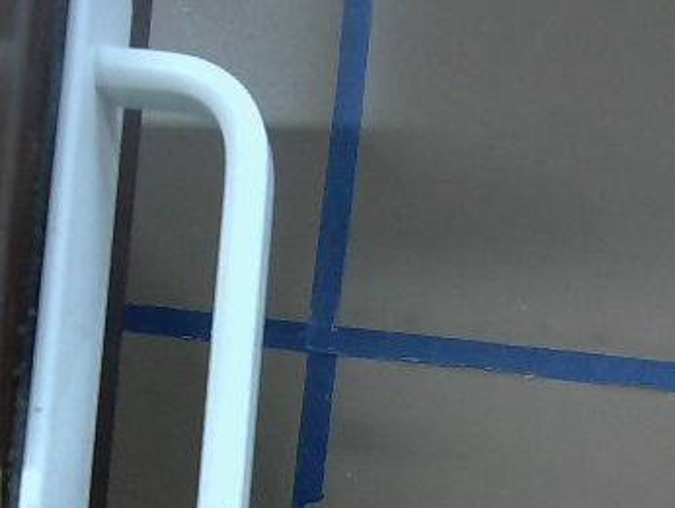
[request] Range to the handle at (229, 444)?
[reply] about 14.3 centimetres
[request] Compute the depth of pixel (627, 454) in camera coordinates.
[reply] about 28.9 centimetres
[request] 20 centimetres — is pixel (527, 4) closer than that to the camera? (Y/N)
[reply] N
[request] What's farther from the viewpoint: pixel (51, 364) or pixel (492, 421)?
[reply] pixel (492, 421)
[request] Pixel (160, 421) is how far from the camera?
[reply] about 30.7 centimetres
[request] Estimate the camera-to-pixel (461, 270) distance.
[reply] about 30.4 centimetres
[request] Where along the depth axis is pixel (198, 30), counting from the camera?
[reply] about 32.9 centimetres
